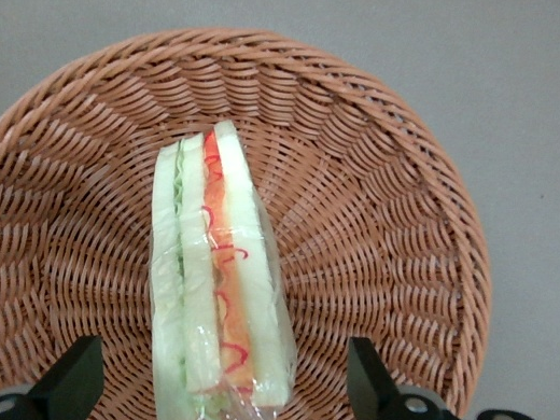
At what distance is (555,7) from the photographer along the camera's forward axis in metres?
0.272

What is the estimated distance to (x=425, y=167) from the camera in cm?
21.4

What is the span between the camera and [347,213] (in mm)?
258

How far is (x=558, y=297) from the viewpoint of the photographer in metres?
0.293

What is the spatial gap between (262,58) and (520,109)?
17.9 cm

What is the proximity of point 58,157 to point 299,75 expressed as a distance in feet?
0.455

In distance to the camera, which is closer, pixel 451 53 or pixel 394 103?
pixel 394 103

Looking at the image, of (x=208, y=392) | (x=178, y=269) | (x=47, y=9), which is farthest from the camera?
(x=47, y=9)

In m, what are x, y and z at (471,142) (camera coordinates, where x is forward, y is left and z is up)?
(0.276, -0.123, 0.044)

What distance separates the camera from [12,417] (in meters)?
0.097

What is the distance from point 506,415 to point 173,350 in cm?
10.6

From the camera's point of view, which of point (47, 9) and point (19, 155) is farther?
point (47, 9)

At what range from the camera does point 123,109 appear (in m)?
0.223

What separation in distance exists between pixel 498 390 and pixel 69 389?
0.286m

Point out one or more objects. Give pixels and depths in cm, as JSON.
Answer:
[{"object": "sandwich", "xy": [219, 318], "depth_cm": 15.5}, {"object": "basket", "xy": [386, 226], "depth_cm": 26.2}]

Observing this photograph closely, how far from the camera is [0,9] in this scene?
24.1 cm

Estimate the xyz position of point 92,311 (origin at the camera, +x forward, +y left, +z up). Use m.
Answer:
(0.252, 0.116, -0.063)

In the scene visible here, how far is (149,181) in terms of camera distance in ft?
0.802
